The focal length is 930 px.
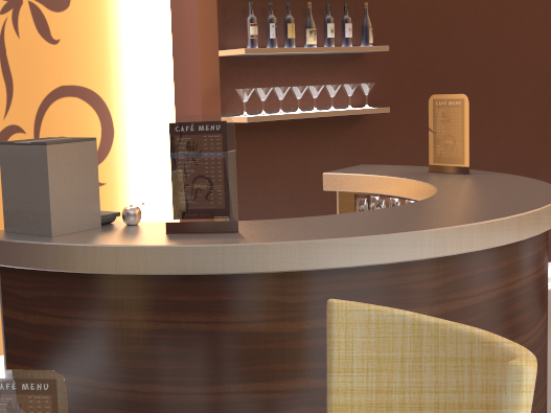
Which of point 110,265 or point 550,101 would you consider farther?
point 550,101

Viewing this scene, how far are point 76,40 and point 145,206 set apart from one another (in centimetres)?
129

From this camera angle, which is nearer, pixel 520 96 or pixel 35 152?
pixel 35 152

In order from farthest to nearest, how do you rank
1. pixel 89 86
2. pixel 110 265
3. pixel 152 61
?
1. pixel 152 61
2. pixel 89 86
3. pixel 110 265

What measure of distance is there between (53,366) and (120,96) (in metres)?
3.31

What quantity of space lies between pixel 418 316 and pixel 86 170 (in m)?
1.45

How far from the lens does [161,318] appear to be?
3.11 meters

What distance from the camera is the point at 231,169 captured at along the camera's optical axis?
323 centimetres

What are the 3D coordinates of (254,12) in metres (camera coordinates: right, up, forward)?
(-0.14, 1.27, 6.09)

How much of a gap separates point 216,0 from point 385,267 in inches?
124

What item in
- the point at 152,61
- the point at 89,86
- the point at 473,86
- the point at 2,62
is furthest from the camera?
the point at 473,86

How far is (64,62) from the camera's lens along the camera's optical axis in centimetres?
589

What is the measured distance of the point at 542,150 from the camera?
7533mm

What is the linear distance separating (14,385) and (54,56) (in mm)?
4152

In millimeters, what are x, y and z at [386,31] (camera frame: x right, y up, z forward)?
(788, 1255, 6797)

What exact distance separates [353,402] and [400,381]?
14cm

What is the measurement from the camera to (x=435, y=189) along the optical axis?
4.41 m

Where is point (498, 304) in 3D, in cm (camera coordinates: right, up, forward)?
(81, -36, 353)

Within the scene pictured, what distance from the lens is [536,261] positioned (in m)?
3.79

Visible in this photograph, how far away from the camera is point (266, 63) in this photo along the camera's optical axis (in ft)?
20.3

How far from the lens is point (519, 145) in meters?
7.45

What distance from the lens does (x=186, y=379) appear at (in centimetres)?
313

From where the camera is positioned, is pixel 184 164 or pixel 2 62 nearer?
pixel 184 164
